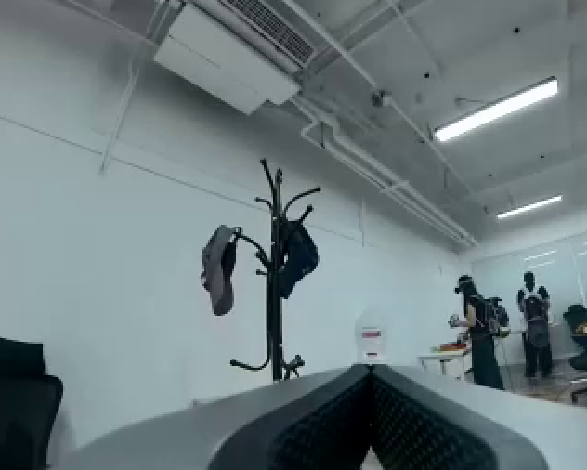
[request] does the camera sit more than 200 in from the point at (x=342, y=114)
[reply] nope
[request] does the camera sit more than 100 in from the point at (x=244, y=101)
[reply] nope
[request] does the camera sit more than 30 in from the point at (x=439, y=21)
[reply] yep
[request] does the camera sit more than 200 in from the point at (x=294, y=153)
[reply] nope
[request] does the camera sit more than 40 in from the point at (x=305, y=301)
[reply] yep
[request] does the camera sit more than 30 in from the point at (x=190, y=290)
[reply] yep
